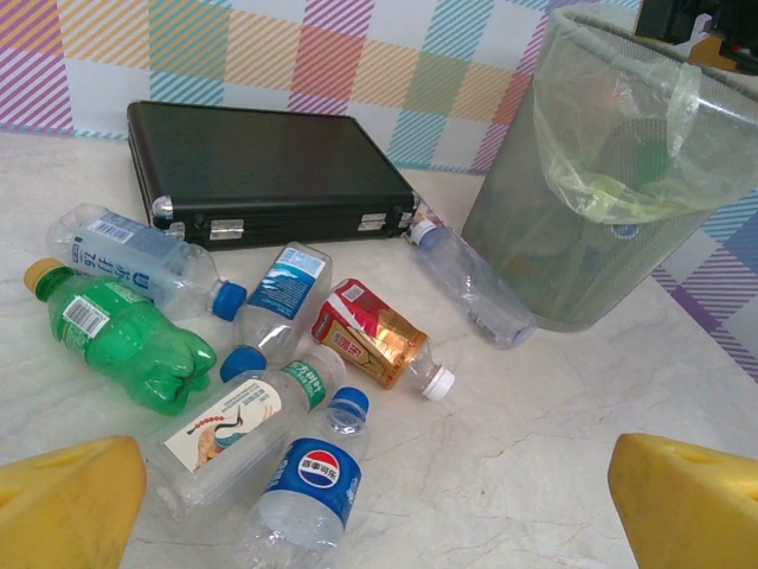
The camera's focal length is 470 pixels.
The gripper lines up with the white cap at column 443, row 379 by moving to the right.
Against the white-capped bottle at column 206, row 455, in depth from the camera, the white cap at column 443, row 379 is farther.
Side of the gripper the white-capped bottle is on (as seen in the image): left
